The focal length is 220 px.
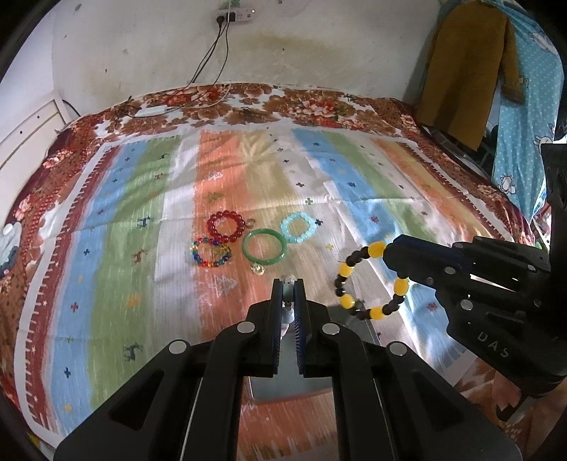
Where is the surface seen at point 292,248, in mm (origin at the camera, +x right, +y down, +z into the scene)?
(8, 24, 365)

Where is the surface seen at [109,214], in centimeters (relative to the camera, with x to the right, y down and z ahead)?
(-37.7, -4.2, 34.5)

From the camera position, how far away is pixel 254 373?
6.6 centimetres

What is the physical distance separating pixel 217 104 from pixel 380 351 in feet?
3.15

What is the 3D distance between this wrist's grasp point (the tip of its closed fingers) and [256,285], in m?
0.19

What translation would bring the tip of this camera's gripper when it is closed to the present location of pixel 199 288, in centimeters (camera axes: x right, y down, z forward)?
(-12.6, 4.3, 15.8)

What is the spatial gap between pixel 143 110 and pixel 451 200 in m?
1.26

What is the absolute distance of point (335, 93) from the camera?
0.96 m

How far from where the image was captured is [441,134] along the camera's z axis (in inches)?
36.57

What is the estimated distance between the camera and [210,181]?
454 mm

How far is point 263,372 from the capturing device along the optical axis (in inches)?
2.58

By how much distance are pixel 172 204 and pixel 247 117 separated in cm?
51.3

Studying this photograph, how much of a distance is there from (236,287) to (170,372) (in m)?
0.26

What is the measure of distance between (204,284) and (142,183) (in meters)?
0.32

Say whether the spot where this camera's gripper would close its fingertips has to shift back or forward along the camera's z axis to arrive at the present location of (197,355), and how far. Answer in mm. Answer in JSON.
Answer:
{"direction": "back", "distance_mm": 66}

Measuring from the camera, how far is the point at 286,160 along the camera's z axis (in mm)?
551

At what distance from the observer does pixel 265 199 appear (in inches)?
17.09

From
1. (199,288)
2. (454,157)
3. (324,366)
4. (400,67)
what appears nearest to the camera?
(324,366)

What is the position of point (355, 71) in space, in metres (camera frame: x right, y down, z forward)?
(0.376, -0.895, 0.909)

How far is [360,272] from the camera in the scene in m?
0.35

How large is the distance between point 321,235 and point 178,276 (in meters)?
0.25

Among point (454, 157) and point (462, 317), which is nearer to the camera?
point (462, 317)

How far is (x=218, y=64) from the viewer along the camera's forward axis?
73.8 centimetres

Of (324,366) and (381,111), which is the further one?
(381,111)

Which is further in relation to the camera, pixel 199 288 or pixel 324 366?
pixel 199 288

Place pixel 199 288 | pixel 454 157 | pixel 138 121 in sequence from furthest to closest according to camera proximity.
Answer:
1. pixel 454 157
2. pixel 138 121
3. pixel 199 288

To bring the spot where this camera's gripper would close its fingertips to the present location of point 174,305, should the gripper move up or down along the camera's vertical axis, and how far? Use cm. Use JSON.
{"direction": "down", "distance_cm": 6.3}
